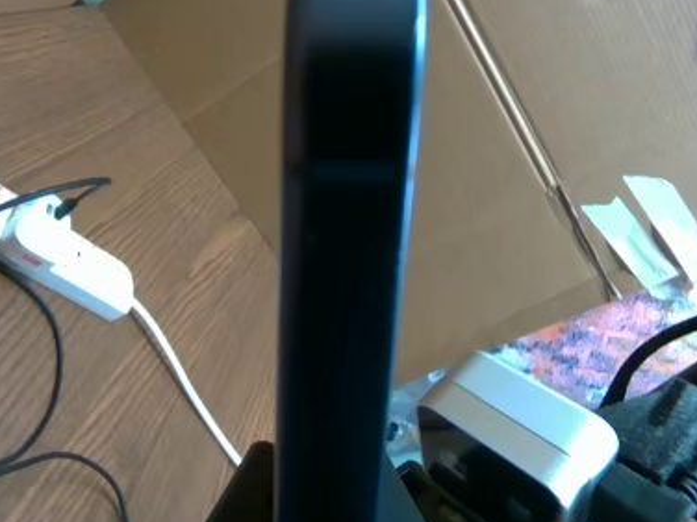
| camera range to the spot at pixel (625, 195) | 93.3 cm |
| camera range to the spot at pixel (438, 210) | 96.7 cm |
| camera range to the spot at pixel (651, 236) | 95.7 cm |
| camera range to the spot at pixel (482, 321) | 104.7 cm |
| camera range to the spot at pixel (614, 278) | 99.4 cm |
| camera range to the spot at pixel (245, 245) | 94.5 cm |
